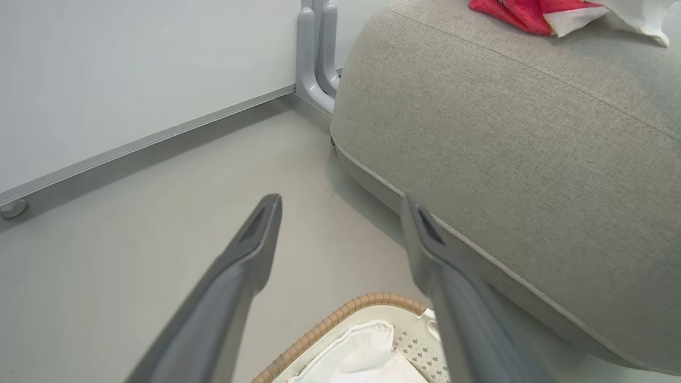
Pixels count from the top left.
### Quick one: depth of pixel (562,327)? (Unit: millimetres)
362 millimetres

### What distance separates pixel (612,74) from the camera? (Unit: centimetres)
27.1 centimetres

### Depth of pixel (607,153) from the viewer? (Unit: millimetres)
260 millimetres

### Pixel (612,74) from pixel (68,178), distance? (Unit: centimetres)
73.4 centimetres

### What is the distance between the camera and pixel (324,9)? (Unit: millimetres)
588 millimetres

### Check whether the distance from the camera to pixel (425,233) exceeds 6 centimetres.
yes

